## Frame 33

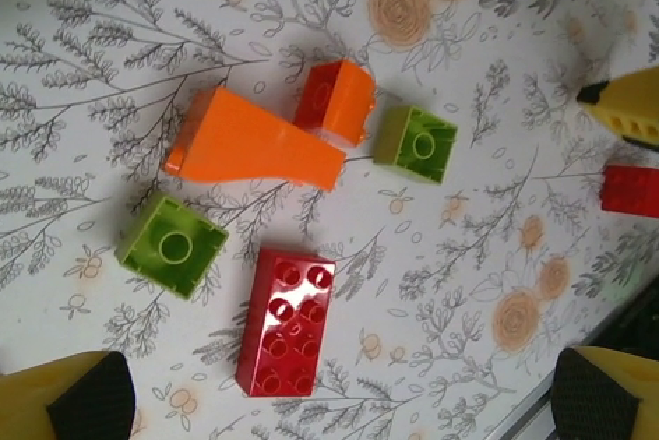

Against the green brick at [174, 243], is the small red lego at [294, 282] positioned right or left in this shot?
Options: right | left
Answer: right
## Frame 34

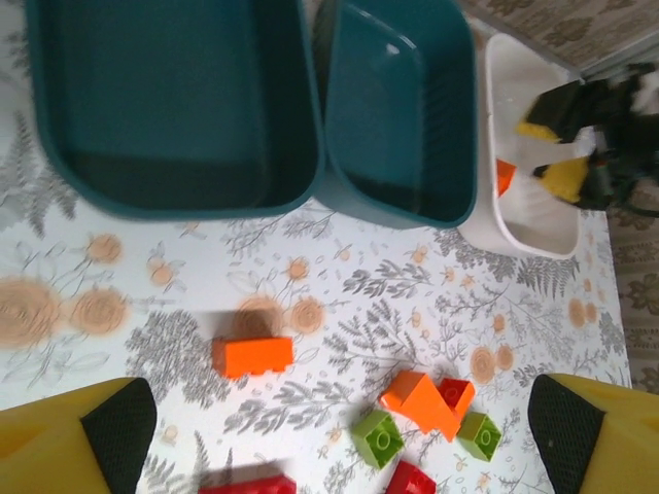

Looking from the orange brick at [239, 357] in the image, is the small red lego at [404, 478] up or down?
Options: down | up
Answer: down
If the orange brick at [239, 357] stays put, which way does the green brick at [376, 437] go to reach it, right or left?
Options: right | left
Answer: left
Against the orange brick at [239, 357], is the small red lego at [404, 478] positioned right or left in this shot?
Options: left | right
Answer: right
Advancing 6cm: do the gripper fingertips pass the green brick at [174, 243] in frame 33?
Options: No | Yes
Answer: No
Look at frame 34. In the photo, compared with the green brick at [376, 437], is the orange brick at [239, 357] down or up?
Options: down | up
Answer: up
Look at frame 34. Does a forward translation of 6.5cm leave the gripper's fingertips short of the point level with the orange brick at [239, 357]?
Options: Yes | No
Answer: Yes
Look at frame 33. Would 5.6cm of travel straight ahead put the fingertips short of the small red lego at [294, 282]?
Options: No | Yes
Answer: Yes
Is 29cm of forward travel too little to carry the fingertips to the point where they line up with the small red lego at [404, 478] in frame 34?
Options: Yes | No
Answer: No
